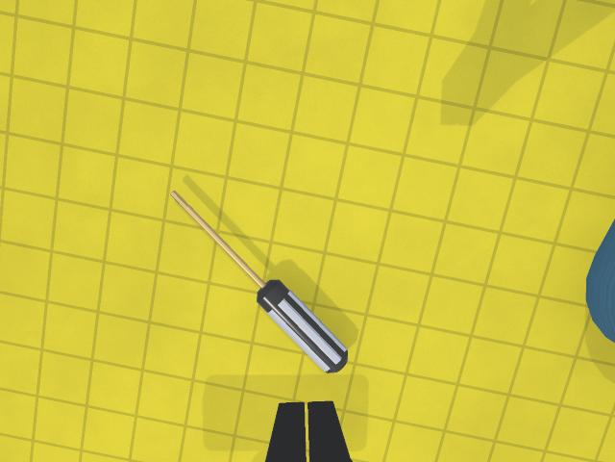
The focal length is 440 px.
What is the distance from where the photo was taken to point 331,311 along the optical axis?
22.6cm

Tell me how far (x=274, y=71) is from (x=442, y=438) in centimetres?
20.6

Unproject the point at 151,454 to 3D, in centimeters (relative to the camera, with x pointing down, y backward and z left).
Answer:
(12.3, -24.3, 8.6)

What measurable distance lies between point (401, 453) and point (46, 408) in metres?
0.194

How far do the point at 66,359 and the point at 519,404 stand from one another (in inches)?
9.43

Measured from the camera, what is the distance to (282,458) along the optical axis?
0.092m

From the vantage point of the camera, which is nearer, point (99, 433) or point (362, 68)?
point (362, 68)

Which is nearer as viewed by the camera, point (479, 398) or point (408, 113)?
point (408, 113)

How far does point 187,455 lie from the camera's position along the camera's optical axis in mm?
242

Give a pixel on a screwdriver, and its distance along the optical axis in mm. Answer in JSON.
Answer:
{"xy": [285, 309], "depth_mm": 209}

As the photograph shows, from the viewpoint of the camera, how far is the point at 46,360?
235 mm

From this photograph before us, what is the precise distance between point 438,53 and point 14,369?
0.269 meters

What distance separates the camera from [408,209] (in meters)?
0.215

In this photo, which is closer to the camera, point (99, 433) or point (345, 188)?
point (345, 188)

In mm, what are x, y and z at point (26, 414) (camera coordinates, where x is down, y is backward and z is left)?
(100, -241, 153)

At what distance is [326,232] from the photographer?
219 millimetres

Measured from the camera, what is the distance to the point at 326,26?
7.97 inches

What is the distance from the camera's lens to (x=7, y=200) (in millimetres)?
221
